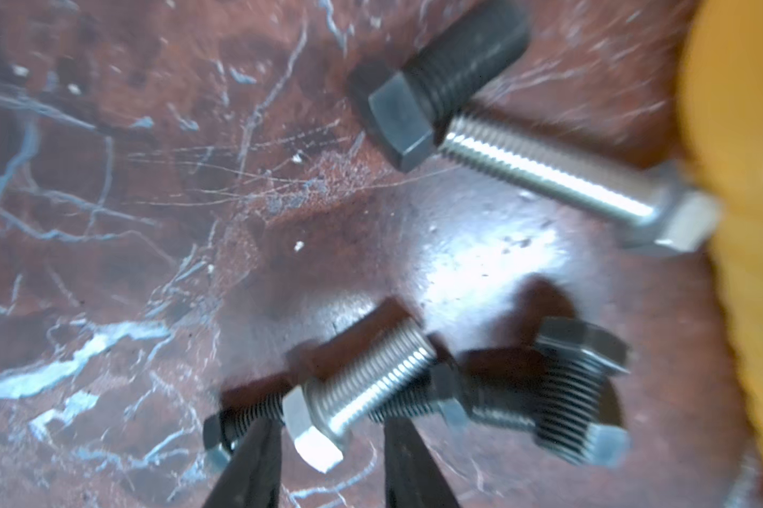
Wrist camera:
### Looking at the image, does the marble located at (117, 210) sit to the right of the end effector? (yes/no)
No.

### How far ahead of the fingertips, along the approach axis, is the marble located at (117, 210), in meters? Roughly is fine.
That'd be 0.04 m.

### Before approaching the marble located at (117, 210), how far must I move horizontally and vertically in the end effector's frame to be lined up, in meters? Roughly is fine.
You'd move 0.07 m left and 0.04 m up.

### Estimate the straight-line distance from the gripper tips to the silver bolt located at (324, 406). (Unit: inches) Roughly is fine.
The gap is 1 in.

